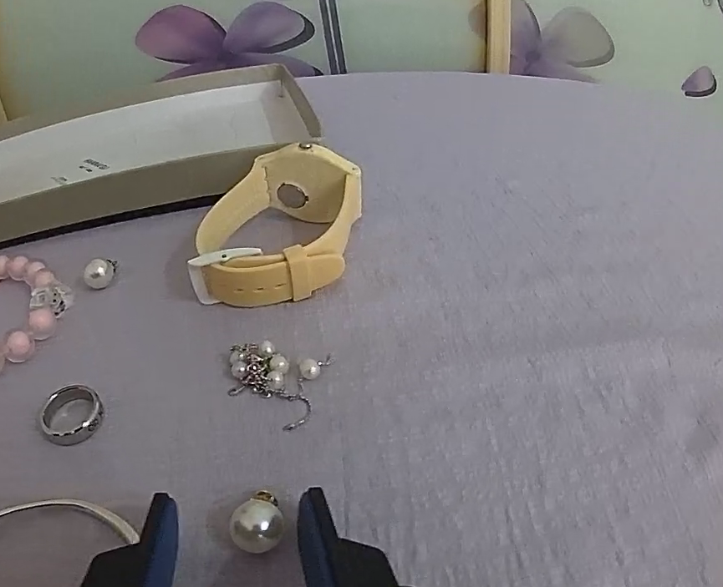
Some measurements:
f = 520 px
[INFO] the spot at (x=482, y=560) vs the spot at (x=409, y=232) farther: the spot at (x=409, y=232)
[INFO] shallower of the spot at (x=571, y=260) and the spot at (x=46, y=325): the spot at (x=46, y=325)
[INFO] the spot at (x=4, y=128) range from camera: 0.350m
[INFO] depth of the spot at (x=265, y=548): 0.114m
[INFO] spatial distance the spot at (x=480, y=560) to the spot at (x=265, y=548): 0.055m
